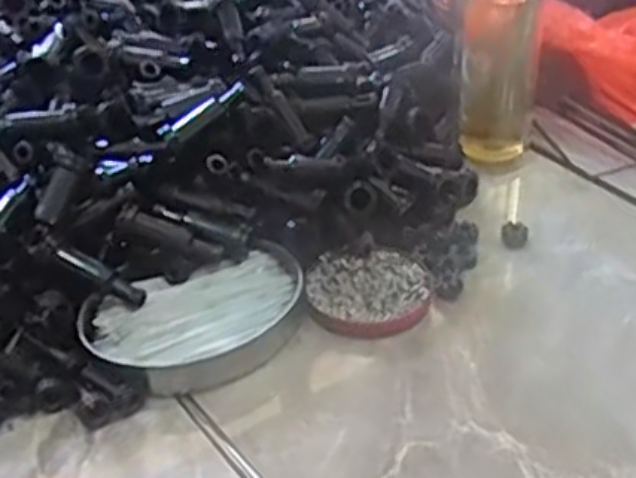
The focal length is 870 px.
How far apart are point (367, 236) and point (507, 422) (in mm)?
182

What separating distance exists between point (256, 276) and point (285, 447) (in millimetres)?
132

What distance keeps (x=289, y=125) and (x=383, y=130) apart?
7.4 centimetres

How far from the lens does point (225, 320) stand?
20.61 inches

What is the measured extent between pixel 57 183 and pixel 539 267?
315 mm

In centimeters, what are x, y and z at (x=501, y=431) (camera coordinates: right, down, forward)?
(10.0, 10.5, 46.6)

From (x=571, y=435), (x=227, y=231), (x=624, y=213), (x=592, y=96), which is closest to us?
(x=571, y=435)

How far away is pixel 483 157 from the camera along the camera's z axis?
0.702 m

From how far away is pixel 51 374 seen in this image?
497 millimetres

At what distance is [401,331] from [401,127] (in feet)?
0.609

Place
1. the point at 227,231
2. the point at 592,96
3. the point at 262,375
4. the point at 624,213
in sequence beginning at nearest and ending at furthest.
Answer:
the point at 262,375
the point at 227,231
the point at 624,213
the point at 592,96

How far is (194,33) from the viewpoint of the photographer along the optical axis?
0.663 m

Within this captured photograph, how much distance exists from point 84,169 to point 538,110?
14.96 inches

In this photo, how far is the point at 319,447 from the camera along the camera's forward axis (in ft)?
1.523

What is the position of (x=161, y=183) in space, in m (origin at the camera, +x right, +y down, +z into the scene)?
(-0.101, -0.036, 0.586)

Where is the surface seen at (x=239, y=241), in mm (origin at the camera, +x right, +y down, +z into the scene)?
(-49, 2, 560)

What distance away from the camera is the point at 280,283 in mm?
555

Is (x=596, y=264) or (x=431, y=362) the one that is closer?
(x=431, y=362)

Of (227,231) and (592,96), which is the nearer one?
(227,231)

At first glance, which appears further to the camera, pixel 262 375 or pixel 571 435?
pixel 262 375

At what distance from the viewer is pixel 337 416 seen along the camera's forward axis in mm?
481

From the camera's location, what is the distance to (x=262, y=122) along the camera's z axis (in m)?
0.605

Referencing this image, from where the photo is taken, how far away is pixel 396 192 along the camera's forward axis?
62.7 cm
